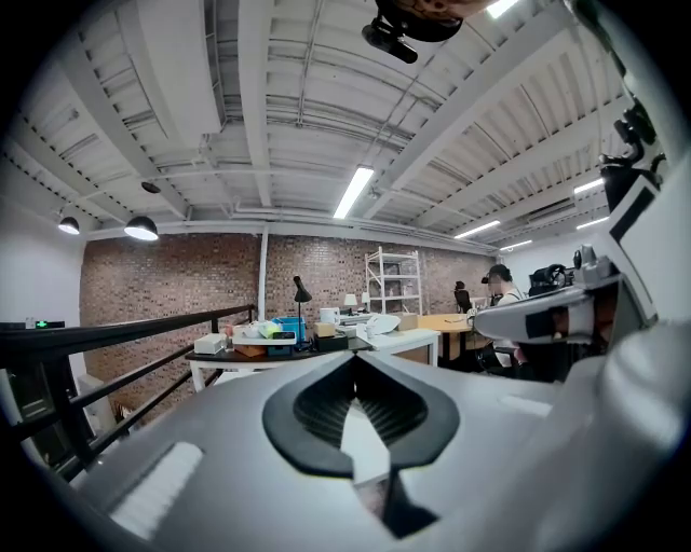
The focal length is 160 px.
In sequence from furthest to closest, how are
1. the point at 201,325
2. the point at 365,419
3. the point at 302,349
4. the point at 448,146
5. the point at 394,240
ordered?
the point at 394,240 → the point at 201,325 → the point at 448,146 → the point at 302,349 → the point at 365,419

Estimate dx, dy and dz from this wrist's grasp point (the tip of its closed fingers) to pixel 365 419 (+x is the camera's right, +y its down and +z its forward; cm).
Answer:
(3.5, 33.6, 23.5)

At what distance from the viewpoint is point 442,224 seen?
13.635 feet

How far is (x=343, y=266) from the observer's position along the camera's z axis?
133.21 inches

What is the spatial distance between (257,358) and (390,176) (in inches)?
102.14

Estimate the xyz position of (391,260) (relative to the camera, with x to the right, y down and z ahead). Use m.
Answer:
(0.902, -0.274, 3.431)

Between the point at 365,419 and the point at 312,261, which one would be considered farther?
the point at 312,261

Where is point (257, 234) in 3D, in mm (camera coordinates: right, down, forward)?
(-1811, -765, 2939)

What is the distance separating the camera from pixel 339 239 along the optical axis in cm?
344.5

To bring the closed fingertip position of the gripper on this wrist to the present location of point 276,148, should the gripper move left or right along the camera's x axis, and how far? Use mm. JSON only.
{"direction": "left", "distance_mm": 933}

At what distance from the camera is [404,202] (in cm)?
312.1

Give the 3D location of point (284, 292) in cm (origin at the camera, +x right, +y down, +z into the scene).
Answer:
(-120.4, 36.6, 291.0)

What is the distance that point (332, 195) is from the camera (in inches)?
112.19

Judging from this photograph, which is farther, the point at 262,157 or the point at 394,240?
the point at 394,240

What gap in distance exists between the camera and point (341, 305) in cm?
323.1

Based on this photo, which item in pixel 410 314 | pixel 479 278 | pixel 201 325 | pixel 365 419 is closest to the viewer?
pixel 365 419

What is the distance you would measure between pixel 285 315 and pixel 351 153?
2834 mm

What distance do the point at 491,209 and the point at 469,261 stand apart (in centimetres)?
216.9

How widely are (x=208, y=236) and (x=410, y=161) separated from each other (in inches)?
145.34

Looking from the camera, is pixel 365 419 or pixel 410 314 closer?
pixel 365 419

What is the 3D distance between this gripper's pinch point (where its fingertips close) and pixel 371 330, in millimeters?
1115

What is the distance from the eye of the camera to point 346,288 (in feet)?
10.893

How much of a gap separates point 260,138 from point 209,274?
253.3 cm

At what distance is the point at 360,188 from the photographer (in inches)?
72.18

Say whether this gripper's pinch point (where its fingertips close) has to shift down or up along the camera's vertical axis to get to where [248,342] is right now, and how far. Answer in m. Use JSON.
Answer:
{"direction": "down", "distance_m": 0.342}

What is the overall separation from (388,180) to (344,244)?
63.57 inches

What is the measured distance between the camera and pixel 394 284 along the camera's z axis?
11.928ft
